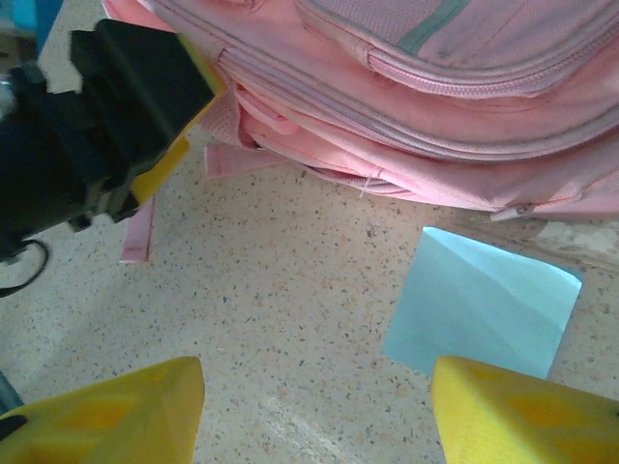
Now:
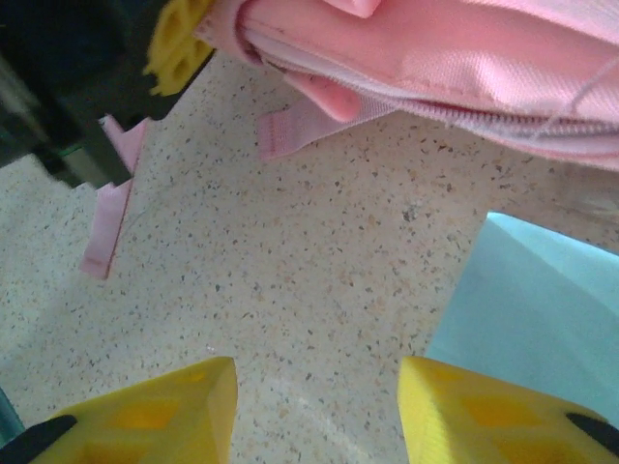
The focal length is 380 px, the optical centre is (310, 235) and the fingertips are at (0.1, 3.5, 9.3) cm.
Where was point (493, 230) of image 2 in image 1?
[428, 239]
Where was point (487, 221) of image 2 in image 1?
[423, 233]
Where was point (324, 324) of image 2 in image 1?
[311, 320]
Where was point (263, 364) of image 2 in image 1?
[264, 357]
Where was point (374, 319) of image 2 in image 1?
[349, 313]
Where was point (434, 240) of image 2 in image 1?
[390, 250]
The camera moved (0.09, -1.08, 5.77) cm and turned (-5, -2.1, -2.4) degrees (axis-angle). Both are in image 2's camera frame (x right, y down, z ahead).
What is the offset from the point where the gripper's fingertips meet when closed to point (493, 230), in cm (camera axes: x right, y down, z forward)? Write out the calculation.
In image 1: (428, 239)
Lens distortion: small
Without the rotation = (428, 239) rotated by (5, 2.1, 2.4) degrees = (444, 211)
Disparity in x = 444 − 493 = -49 px
Pixels from centre = 444 − 310 = 134 px
Depth = (focal length × move right − pixels from centre × move ahead) ÷ disparity = (380 × 0.09 − 134 × 5.77) ÷ (-49) = (34.2 − 773.18) ÷ (-49) = -738.98 ÷ (-49) = 15.1 cm
Right of the camera = (x − centre x) × depth ÷ focal length = (493 − 310) × 15.1 ÷ 380 = 7.3 cm
Down from the camera = (y − centre y) × depth ÷ focal length = (230 − 235) × 15.1 ÷ 380 = -0.2 cm
Offset = (right, down, depth) − fingertips = (7.3, -0.2, 15.1) − (0.1, 3.5, 9.3) = (7.2, -3.7, 5.8) cm
Would the fingertips close on that exact spot? no
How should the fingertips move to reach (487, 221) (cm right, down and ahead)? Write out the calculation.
In image 1: (423, 233)
Lens distortion: small
Without the rotation = (423, 233) rotated by (5, 2.1, 2.4) degrees = (439, 205)
Disparity in x = 439 − 487 = -48 px
Pixels from centre = 439 − 310 = 129 px
Depth = (focal length × move right − pixels from centre × move ahead) ÷ disparity = (380 × 0.09 − 129 × 5.77) ÷ (-48) = (34.2 − 744.33) ÷ (-48) = -710.13 ÷ (-48) = 14.8 cm
Right of the camera = (x − centre x) × depth ÷ focal length = (487 − 310) × 14.8 ÷ 380 = 6.9 cm
Down from the camera = (y − centre y) × depth ÷ focal length = (221 − 235) × 14.8 ÷ 380 = -0.5 cm
Offset = (right, down, depth) − fingertips = (6.9, -0.5, 14.8) − (0.1, 3.5, 9.3) = (6.8, -4.0, 5.5) cm
Would the fingertips close on that exact spot? no
